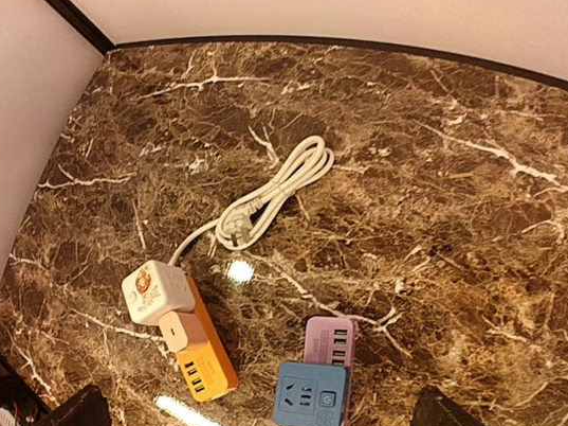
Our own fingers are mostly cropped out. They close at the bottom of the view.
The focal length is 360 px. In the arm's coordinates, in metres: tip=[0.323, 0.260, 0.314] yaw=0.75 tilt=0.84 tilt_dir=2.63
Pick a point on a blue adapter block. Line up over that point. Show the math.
Blue adapter block: at (311, 391)
Where the gripper would land: (348, 370)
Offset right in the picture ≈ -0.032 m
Offset up in the picture ≈ -0.017 m
Picture right, in the arm's axes = (cos(yaw), sin(yaw)) = (cos(0.75), sin(0.75)) = (0.732, 0.682)
Picture up, in the arm's axes = (-sin(yaw), cos(yaw)) = (-0.682, 0.732)
Move = offset right · picture right + offset up · picture up = -0.032 · (0.732, 0.682) + (-0.017) · (-0.682, 0.732) = (-0.012, -0.034) m
New position = tip + move = (0.323, 0.260) + (-0.012, -0.034) = (0.311, 0.226) m
Distance to move = √((-0.012)² + (-0.034)²) = 0.036 m
Already lined up (within 0.02 m)? 0.036 ≥ 0.02, so no
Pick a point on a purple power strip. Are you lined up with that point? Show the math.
Purple power strip: at (330, 336)
Where the gripper would land: (348, 370)
Offset right in the picture ≈ -0.024 m
Offset up in the picture ≈ 0.033 m
Picture right, in the arm's axes = (cos(yaw), sin(yaw)) = (cos(0.75), sin(0.75)) = (0.732, 0.682)
Picture up, in the arm's axes = (-sin(yaw), cos(yaw)) = (-0.682, 0.732)
Move = offset right · picture right + offset up · picture up = -0.024 · (0.732, 0.682) + 0.033 · (-0.682, 0.732) = (-0.040, 0.008) m
New position = tip + move = (0.323, 0.260) + (-0.040, 0.008) = (0.283, 0.268) m
Distance to move = √((-0.040)² + 0.008²) = 0.041 m
Lined up (within 0.02 m)? 0.041 ≥ 0.02, so no
